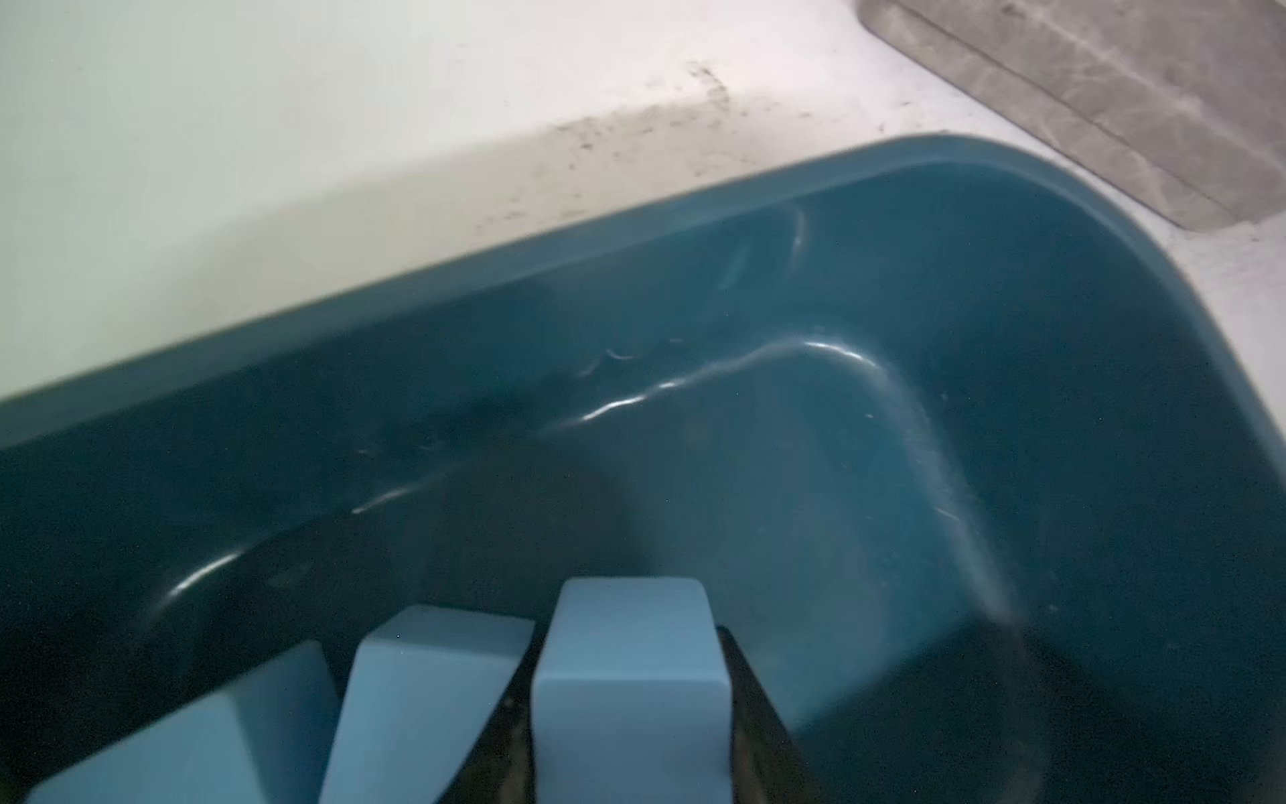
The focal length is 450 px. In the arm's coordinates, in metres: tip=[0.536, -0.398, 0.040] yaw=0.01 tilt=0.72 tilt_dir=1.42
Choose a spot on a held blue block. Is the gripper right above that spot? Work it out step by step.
Held blue block: pixel (630, 687)
Spot straight below the gripper: (635, 650)
Gap right in the picture ≈ -0.005 m
Gap up in the picture ≈ 0.001 m
Picture right, in the arm's axes = (cos(yaw), sin(yaw)) = (cos(0.01), sin(0.01)) = (1.000, 0.010)
Picture up, in the arm's axes = (-sin(yaw), cos(yaw)) = (-0.010, 1.000)
Move = gap right × picture right + gap up × picture up = -0.005 × (1.000, 0.010) + 0.001 × (-0.010, 1.000) = (-0.005, 0.001) m
Goal = tip + move = (0.536, -0.398) + (-0.005, 0.001) = (0.531, -0.397) m
Length of the move = √((-0.005)² + 0.001²) = 0.005 m
Lined up (within 0.02 m)? 0.005 < 0.02, so yes
